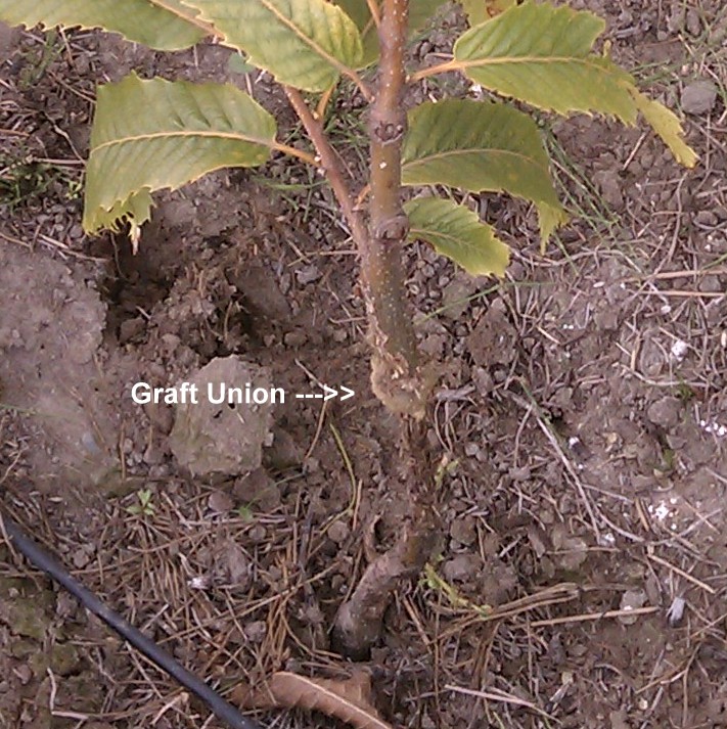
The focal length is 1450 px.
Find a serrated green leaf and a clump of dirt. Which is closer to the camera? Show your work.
Serrated green leaf: at (165, 143), depth ≈ 80.4 cm
Clump of dirt: at (223, 418), depth ≈ 104.9 cm
Depths: 80.4 < 104.9
Closer: serrated green leaf
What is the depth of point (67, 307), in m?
1.087
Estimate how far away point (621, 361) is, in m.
1.096
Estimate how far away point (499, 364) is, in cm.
111.2
